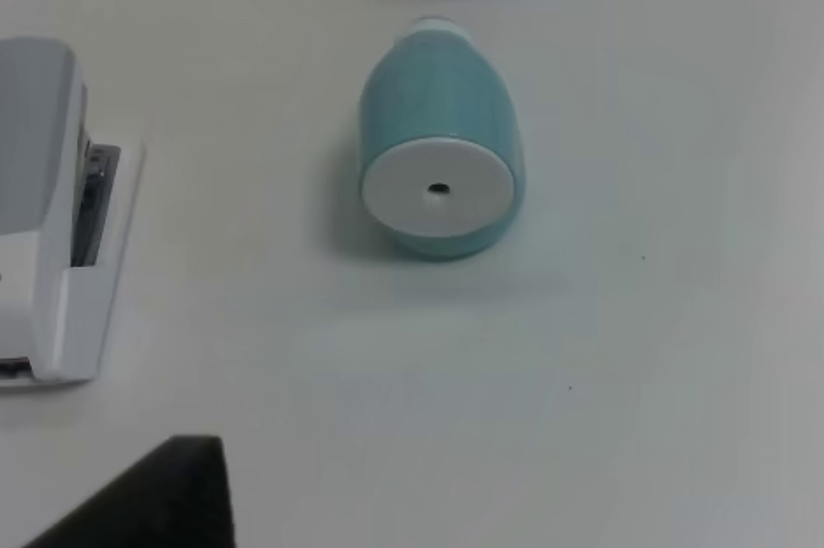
the pencil sharpener seen at column 436, row 160 how wide
Answer in a sentence.
From the image, the width of the pencil sharpener seen at column 436, row 160 is estimated at 6.1 cm.
Figure out the length of the pencil sharpener seen at column 436, row 160. Answer in a sentence.
From one end to the other, the pencil sharpener seen at column 436, row 160 is roughly 10.0 cm.
Estimate how far from the lens the stapler seen at column 44, row 234 is. Answer in a sentence.
The stapler seen at column 44, row 234 has a depth from the camera of 39.4 cm.
distance from the stapler seen at column 44, row 234 to the pencil sharpener seen at column 436, row 160? Answer in a sentence.
Between the stapler seen at column 44, row 234 and the pencil sharpener seen at column 436, row 160, the distance is 14.7 cm.
